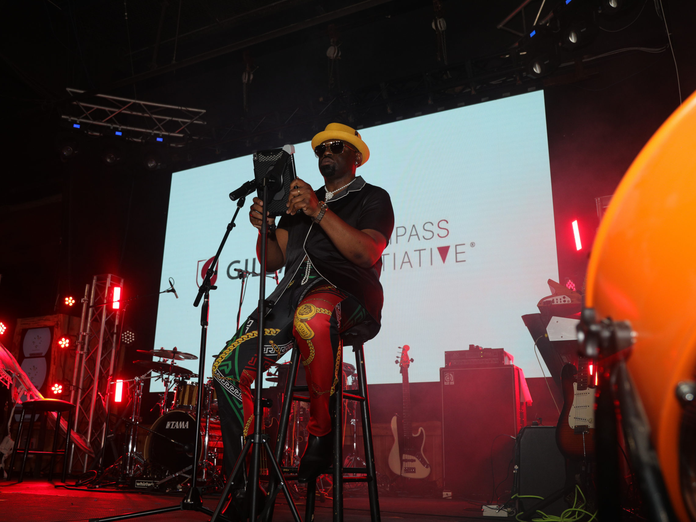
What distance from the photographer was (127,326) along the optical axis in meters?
6.57

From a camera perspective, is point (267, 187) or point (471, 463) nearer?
point (267, 187)

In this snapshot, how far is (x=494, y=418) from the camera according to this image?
160 inches

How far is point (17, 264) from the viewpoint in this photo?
26.7 feet

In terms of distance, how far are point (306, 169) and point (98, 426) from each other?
3738 mm

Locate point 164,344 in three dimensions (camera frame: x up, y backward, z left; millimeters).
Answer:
(-899, -5629, 1983)

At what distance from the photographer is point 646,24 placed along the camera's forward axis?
197 inches

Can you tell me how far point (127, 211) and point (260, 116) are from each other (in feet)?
7.97

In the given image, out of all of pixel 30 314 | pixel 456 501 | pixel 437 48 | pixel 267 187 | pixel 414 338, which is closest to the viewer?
pixel 267 187

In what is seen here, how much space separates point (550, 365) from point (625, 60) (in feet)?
9.90

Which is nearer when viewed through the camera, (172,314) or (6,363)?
(6,363)

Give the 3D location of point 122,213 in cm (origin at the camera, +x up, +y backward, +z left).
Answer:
(64, -700, 304)

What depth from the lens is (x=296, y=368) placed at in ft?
6.08

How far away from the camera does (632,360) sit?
40 centimetres

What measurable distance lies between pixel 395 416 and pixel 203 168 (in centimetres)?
362

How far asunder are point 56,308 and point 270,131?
11.6ft

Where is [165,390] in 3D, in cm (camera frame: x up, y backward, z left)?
(-123, -494, 173)

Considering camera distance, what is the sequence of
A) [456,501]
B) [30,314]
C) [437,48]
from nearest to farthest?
1. [456,501]
2. [437,48]
3. [30,314]

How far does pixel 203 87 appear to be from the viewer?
23.4 feet

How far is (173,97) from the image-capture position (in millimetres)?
7305

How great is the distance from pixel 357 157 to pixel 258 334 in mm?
1054

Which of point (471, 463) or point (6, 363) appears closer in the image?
point (471, 463)

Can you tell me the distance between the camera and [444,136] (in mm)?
5058
